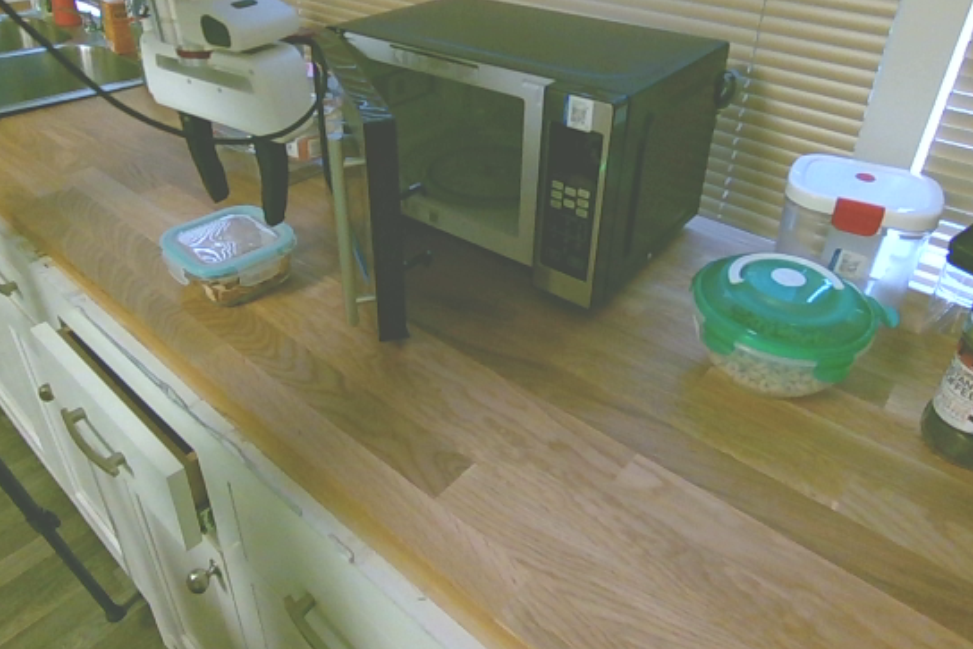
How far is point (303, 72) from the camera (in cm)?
57.9
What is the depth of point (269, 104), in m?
0.574
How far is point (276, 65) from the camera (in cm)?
55.9
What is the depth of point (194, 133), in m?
0.676
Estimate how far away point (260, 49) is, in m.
0.558
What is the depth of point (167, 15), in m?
0.564
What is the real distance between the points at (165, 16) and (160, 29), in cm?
1.9
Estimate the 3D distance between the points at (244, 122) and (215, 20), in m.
0.093
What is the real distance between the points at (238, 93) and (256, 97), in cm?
2.3
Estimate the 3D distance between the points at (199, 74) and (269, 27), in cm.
10.8
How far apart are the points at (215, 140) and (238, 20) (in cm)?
17.8
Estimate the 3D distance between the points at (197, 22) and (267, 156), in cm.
12.4
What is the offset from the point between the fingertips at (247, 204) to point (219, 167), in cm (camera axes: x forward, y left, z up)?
0.8, 3.1, 3.8
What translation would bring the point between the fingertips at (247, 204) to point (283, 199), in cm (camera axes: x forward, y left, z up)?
-3.2, -4.3, 0.4
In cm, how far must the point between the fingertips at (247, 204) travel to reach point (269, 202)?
5.5
